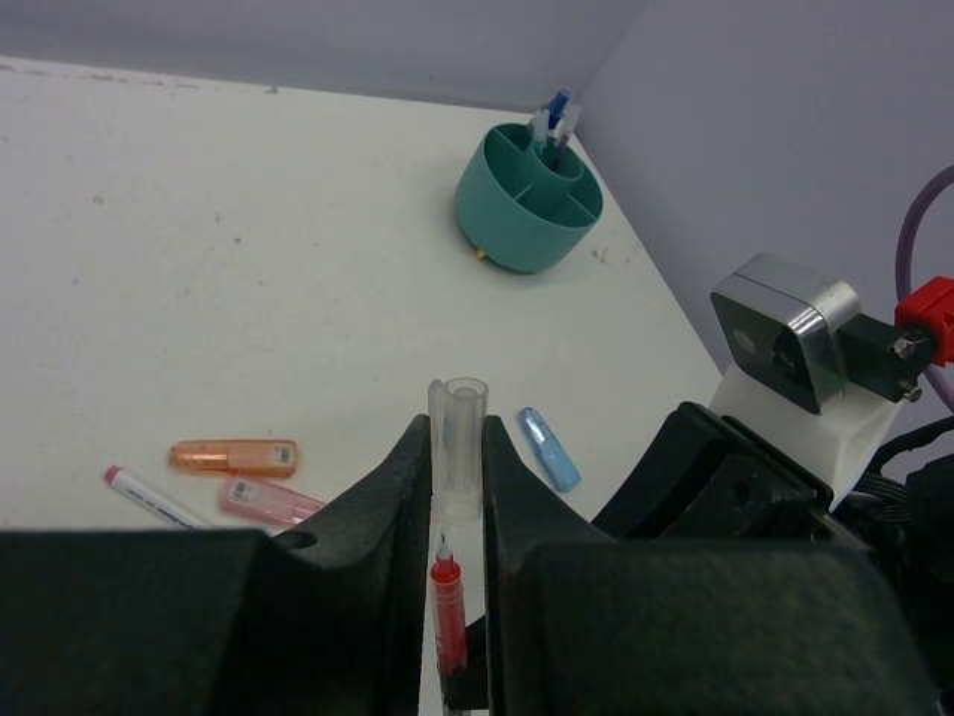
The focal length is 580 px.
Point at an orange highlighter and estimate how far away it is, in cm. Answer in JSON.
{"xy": [233, 458], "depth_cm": 40.7}
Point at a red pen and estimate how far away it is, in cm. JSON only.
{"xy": [444, 612], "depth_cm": 17.2}
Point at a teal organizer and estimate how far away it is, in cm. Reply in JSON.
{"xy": [529, 202], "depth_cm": 60.3}
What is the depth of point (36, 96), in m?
0.490
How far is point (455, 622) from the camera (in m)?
0.175
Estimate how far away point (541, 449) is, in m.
0.540
